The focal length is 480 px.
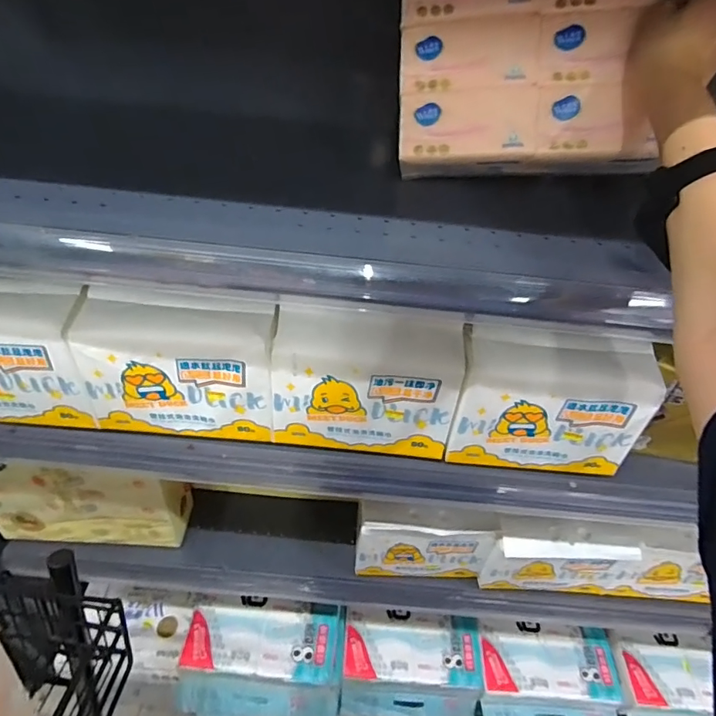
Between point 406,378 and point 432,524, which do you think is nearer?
point 406,378

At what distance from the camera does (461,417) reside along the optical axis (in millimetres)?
538

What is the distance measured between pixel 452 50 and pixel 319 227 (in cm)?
20.4

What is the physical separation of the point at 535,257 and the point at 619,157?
0.121 metres

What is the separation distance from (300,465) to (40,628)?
305mm

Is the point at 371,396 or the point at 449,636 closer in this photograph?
the point at 371,396

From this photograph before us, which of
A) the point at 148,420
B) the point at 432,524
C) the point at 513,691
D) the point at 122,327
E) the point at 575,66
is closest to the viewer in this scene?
the point at 575,66

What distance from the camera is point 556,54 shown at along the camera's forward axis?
41.4 centimetres

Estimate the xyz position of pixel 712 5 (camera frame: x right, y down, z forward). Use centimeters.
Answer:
(27.5, -27.4, 35.7)

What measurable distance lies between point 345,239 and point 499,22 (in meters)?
0.242

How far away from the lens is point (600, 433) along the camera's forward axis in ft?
1.765

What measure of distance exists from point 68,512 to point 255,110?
2.217 feet

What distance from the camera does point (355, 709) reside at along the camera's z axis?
105.1 cm

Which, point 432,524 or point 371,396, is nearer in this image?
point 371,396

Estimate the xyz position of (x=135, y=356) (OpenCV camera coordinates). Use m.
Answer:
(-0.235, -0.003, 0.513)

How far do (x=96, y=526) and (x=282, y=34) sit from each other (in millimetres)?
777

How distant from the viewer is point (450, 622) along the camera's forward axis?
1.125m

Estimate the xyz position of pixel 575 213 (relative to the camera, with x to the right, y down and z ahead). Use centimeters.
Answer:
(22.8, -15.1, 49.0)

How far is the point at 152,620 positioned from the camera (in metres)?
1.106

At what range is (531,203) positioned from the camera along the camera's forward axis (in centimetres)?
50.7

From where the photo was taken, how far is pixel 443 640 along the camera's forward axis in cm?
110.2

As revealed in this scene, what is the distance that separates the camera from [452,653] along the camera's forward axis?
3.562 ft

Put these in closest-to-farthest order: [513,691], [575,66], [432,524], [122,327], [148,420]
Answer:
[575,66] < [122,327] < [148,420] < [432,524] < [513,691]
